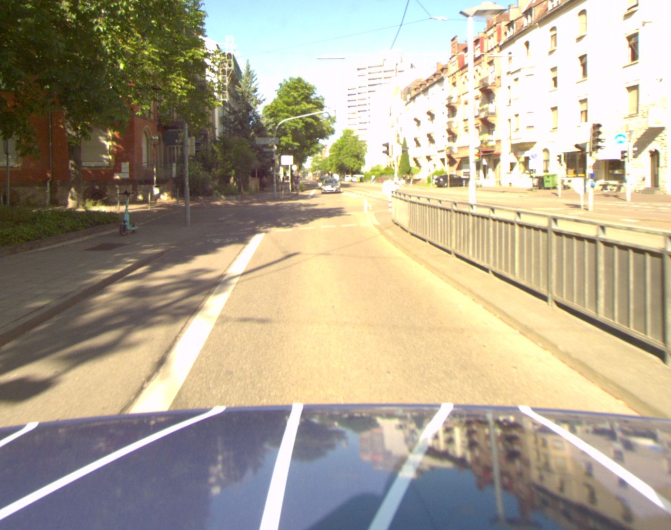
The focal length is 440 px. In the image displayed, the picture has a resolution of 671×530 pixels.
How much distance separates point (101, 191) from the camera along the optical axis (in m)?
23.6

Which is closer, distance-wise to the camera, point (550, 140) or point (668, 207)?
point (668, 207)

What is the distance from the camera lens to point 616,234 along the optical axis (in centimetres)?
1199

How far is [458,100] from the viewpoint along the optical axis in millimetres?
58557

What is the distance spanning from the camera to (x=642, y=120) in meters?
29.2

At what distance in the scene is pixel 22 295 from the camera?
602 centimetres

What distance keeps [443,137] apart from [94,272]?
214ft

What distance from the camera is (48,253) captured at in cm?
919

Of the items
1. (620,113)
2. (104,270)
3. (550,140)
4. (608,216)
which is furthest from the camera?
(550,140)

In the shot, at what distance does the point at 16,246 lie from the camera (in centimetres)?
852

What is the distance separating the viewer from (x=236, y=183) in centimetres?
3224

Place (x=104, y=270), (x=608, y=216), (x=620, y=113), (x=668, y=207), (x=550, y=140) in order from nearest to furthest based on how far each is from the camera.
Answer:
(x=104, y=270) < (x=608, y=216) < (x=668, y=207) < (x=620, y=113) < (x=550, y=140)

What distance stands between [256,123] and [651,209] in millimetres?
31190

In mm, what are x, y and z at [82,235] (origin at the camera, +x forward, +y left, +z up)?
(11061, 6647, 770)

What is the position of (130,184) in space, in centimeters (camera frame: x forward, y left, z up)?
(2450, 1208, 467)

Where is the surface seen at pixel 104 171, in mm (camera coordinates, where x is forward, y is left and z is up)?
(23571, 13232, 5277)

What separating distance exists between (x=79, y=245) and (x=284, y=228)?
247 inches

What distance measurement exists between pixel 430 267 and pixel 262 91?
38657 mm

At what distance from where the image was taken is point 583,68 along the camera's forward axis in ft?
112

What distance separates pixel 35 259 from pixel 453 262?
26.4 ft

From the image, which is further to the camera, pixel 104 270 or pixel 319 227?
pixel 319 227

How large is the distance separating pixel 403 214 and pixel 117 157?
65.0 ft

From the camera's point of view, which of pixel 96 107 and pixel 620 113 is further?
pixel 620 113
